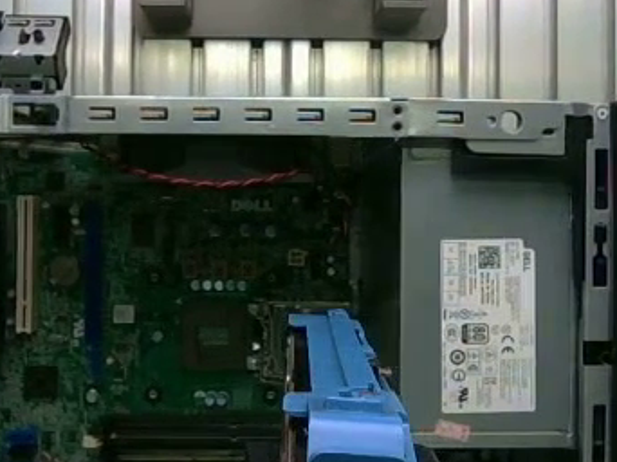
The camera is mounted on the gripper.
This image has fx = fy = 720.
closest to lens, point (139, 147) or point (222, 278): point (139, 147)
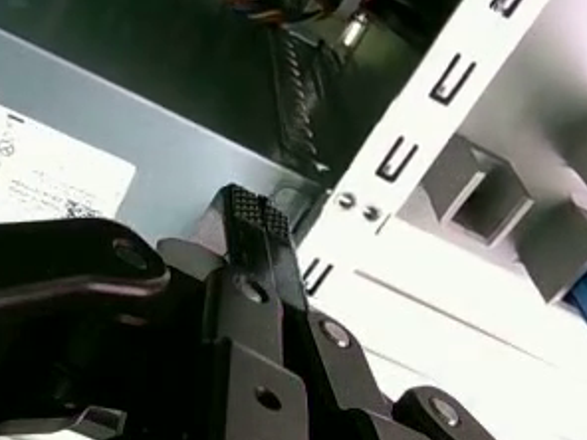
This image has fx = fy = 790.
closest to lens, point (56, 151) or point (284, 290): point (284, 290)
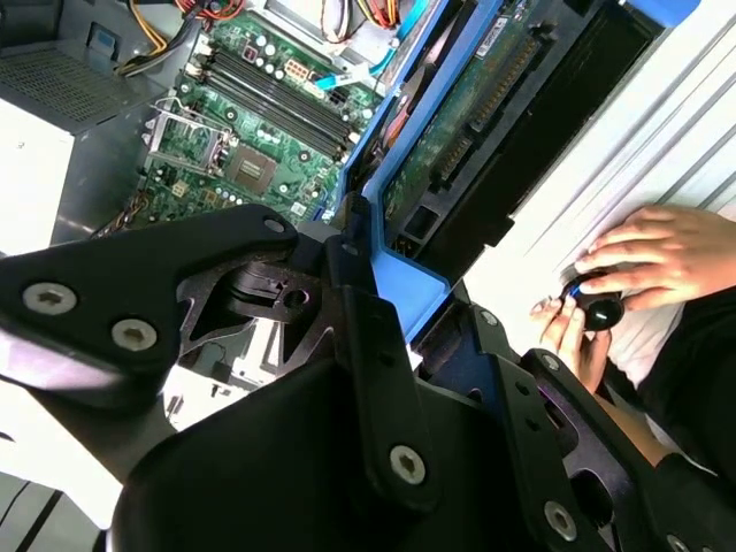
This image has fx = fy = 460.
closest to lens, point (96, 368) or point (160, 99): point (96, 368)
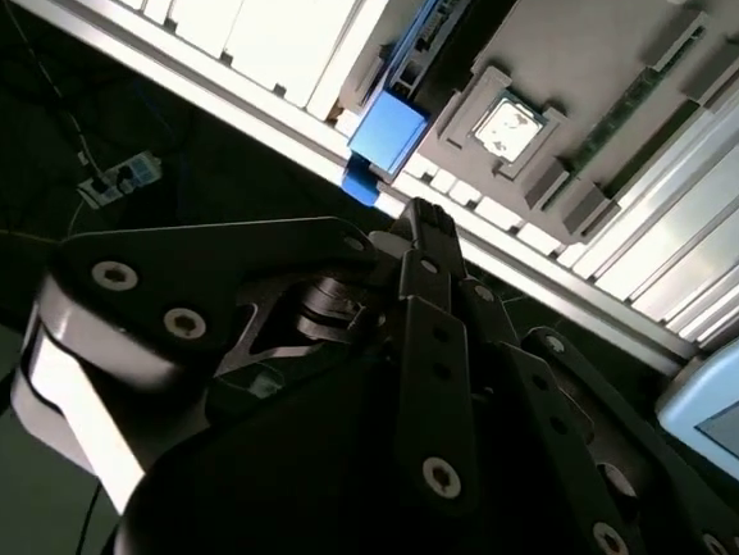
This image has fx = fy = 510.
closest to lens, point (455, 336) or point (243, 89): point (455, 336)
